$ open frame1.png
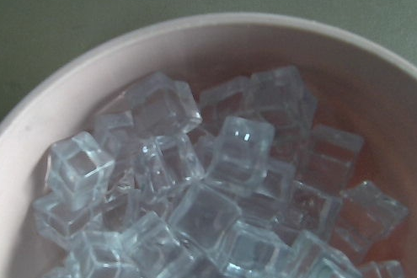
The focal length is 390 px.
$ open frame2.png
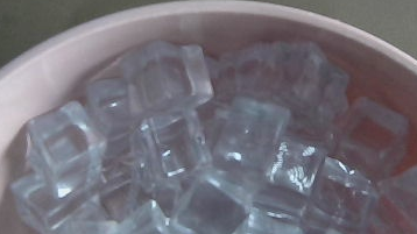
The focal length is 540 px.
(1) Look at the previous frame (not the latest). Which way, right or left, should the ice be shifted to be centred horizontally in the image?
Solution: right
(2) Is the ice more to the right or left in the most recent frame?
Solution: right
